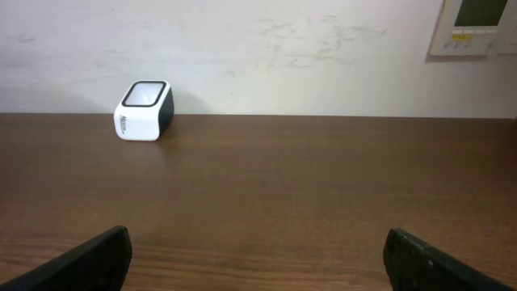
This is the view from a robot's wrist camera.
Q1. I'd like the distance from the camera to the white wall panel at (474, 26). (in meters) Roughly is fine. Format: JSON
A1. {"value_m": 0.52}

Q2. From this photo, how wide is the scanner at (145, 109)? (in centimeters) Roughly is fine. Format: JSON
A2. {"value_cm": 12}

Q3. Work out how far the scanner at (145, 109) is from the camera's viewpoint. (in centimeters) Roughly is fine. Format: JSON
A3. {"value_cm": 50}

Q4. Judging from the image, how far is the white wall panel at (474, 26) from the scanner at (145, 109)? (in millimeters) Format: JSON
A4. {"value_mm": 672}

